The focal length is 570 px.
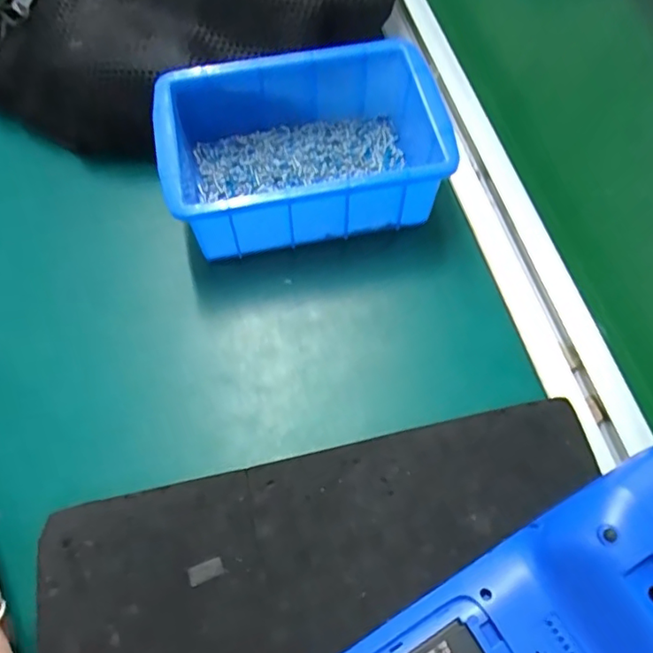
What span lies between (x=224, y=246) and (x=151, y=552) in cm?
15.6

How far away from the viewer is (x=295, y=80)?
1.073ft

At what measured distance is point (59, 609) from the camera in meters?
0.235

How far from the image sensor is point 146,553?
0.247 metres

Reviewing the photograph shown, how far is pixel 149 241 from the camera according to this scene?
0.328 m

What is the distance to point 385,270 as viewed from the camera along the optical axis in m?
0.325

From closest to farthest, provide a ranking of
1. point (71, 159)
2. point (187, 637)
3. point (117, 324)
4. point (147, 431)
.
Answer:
point (187, 637)
point (147, 431)
point (117, 324)
point (71, 159)

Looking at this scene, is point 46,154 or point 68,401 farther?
point 46,154

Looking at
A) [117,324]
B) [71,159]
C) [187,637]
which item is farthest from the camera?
[71,159]

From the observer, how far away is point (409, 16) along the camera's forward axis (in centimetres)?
39.0

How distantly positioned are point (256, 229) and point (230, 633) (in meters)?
0.188

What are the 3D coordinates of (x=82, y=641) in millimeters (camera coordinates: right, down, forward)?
(-99, 128, 230)

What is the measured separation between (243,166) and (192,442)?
168 mm

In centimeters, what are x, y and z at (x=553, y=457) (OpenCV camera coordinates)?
(10.3, 6.0, 25.8)

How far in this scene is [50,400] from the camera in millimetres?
283

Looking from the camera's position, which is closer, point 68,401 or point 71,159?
point 68,401

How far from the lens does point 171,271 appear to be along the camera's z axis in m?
0.318

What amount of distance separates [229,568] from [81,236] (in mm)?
207

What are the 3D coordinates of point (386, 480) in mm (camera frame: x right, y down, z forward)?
(27, 71, 259)

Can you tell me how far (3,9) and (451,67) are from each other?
0.902 feet

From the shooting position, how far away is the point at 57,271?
0.324m

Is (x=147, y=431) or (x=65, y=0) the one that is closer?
(x=147, y=431)
